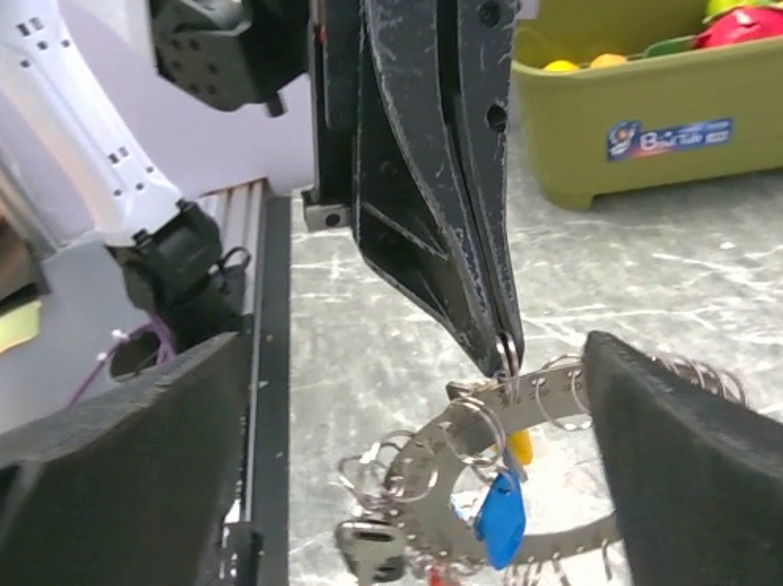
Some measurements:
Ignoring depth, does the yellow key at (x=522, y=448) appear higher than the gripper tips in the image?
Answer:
No.
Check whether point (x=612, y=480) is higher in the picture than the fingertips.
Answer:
No.
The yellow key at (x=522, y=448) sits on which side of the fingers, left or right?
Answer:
Right, no doubt.
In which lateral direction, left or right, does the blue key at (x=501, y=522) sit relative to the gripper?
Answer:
Pretty sure it's right.
